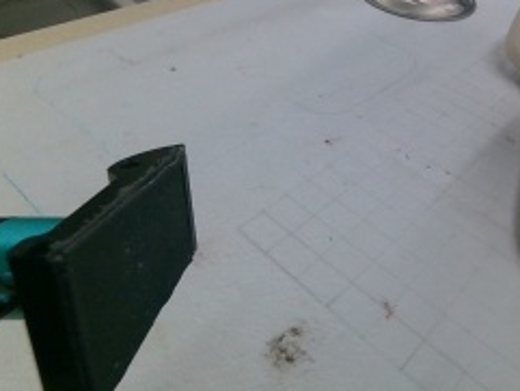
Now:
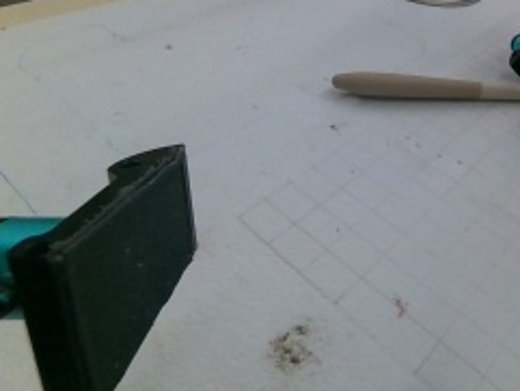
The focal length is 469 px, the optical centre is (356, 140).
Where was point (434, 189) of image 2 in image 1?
[423, 198]
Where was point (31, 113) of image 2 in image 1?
[47, 136]
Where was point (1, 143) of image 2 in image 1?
[20, 165]
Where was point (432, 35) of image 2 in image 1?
[424, 50]
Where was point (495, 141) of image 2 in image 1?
[482, 151]
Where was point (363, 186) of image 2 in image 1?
[355, 197]
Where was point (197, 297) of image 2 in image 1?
[200, 302]
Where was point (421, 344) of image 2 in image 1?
[407, 343]
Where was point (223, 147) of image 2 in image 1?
[224, 164]
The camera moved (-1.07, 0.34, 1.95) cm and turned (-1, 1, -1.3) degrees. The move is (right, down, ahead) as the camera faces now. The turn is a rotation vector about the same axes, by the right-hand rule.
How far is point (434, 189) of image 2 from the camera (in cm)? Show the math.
Same point in image 1: (423, 198)
Lens distortion: small
Corrected for the turn = (423, 198) rotated by (1, -1, 1.3) degrees = (413, 191)
Shift in x = 413 - 434 = -21 px
Pixels from centre = 413 - 356 = 57 px
Depth = (focal length × move right - pixels from centre × move ahead) / shift = (469 × (-1.07) - 57 × 1.95) / (-21) = (-501.83 - 111.15) / (-21) = -612.98 / (-21) = 29.2 cm
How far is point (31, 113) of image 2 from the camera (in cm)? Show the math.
Same point in image 1: (47, 136)
Lens distortion: small
Corrected for the turn = (47, 136) rotated by (1, -1, 1.3) degrees = (35, 121)
Shift in y = 121 - 113 = 8 px, too small to triangulate
Depth by eye ≈ 28.6 cm
